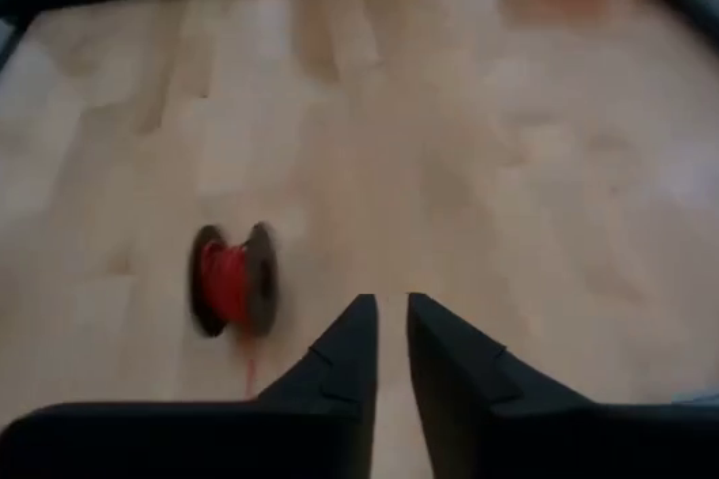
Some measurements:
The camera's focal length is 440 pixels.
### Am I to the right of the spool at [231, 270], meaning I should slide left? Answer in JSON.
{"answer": true}

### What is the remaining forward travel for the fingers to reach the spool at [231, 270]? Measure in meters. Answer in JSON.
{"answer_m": 0.12}

